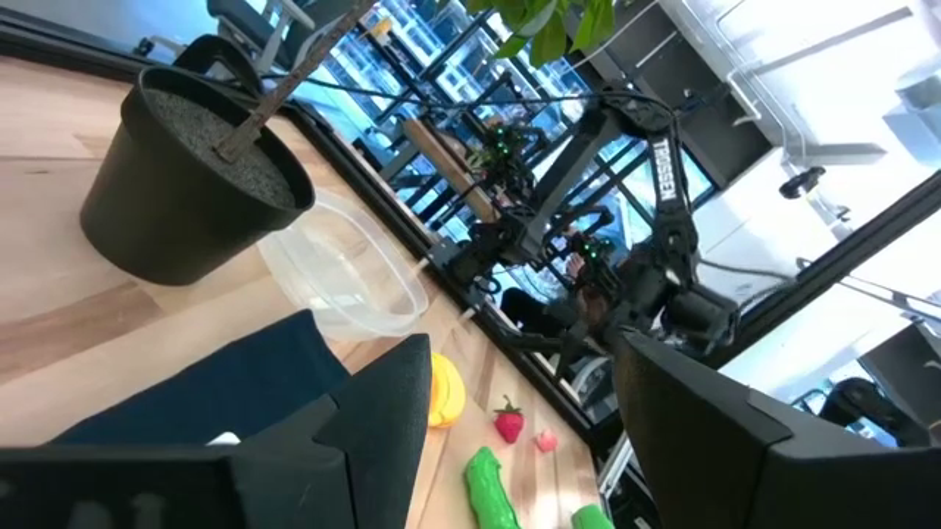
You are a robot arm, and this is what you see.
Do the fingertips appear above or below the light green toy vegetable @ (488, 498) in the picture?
above

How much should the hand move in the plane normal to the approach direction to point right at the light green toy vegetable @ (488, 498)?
right: 0.1 cm; down: 26.3 cm

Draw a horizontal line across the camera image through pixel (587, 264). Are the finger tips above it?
nope

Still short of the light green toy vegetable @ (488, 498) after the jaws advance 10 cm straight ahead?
yep

